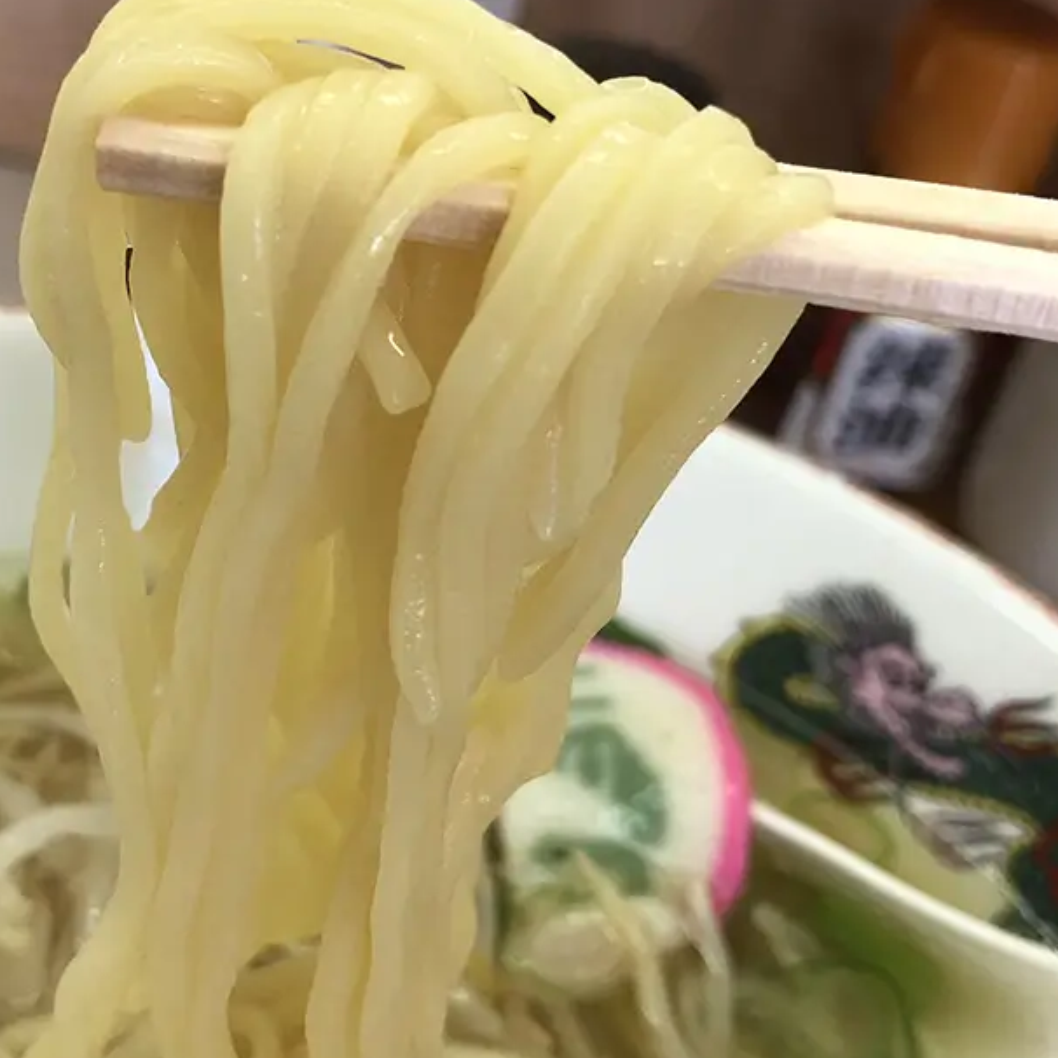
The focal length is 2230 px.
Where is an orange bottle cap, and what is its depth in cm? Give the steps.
Position in the image: (978, 91)
Opposite edges: (903, 175), (1048, 11)
Size in pixels = sqrt((1048 - 903)**2 + (175 - 11)**2) = 219 px
True size ~ 5.1 cm
Depth = focal length * true size / size in pixels = 2230 * 5.1 / 219 = 51.9 cm
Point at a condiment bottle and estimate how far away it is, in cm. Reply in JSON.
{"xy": [952, 138], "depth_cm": 51.7}
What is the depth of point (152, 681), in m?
0.373
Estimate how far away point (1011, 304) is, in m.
0.322
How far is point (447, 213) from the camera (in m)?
0.328
